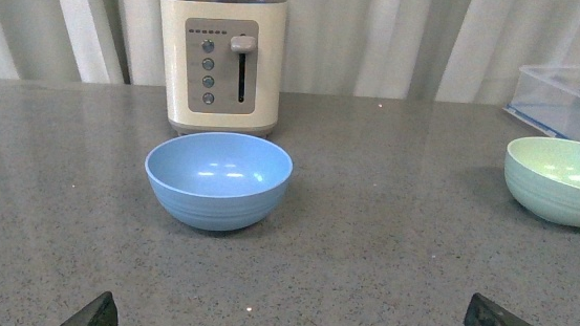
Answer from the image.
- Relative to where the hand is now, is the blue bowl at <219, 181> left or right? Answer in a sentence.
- To line up with the blue bowl at <219, 181>, the gripper must shift left.
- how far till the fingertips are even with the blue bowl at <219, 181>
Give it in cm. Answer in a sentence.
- The remaining forward travel before the fingers are even with the blue bowl at <219, 181> is 32.1 cm.
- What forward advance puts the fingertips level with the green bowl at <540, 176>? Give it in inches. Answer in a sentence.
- The approach-axis offset between the TCP and the green bowl at <540, 176> is 11.0 in.
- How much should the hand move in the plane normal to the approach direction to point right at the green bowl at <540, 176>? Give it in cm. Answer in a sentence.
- To center the green bowl at <540, 176> on the tool axis, the gripper moves 26.7 cm to the right and 9.0 cm down.
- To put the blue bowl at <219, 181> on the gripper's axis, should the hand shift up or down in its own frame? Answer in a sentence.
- In the gripper's own frame, pointing straight at the blue bowl at <219, 181> requires the gripper to move down.
